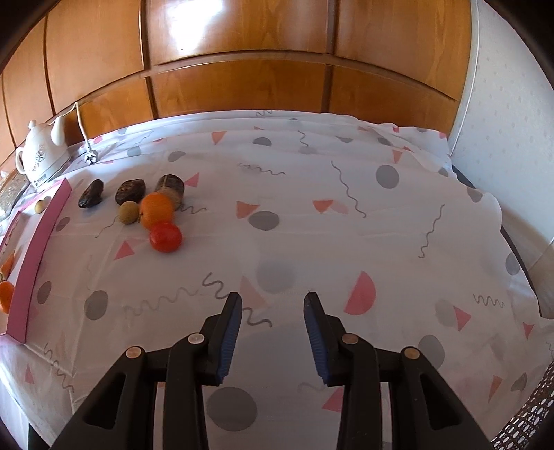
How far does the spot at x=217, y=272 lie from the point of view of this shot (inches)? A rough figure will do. Somewhere near 7 in.
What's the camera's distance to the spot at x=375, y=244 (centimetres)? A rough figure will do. Around 19 cm.
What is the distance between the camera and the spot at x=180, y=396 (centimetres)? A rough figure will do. 5 cm or so.
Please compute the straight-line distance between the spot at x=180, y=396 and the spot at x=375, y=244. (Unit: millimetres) I get 198 mm.
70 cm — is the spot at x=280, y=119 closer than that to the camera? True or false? true
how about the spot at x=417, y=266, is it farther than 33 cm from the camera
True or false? false
